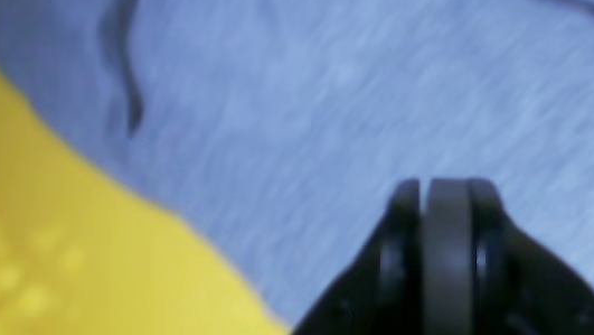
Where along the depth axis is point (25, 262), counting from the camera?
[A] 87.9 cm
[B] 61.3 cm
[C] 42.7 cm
[C]
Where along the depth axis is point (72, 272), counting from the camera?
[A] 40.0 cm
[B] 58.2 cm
[A]
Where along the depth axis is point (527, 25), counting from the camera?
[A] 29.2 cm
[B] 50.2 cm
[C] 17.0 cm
[A]
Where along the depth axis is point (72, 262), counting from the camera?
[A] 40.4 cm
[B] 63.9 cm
[A]
